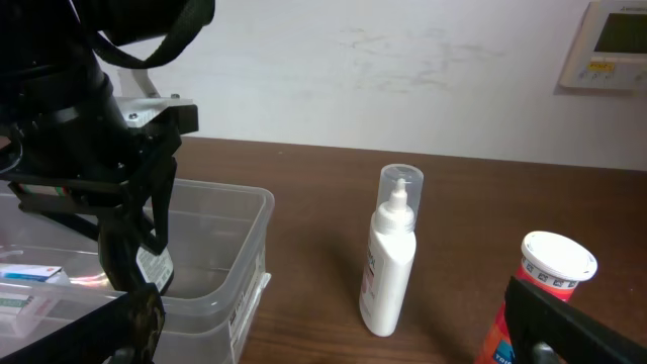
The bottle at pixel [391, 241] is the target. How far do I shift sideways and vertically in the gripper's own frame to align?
5.0 cm right, then 6.6 cm down

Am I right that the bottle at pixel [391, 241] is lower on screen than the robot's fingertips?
No

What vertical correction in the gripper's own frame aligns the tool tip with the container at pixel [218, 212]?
8.0 cm down

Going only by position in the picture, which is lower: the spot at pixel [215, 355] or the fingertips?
The spot at pixel [215, 355]

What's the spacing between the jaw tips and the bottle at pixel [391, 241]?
15.0 cm

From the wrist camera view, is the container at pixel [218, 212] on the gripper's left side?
Yes

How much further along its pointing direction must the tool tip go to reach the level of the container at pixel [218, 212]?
18.8 cm

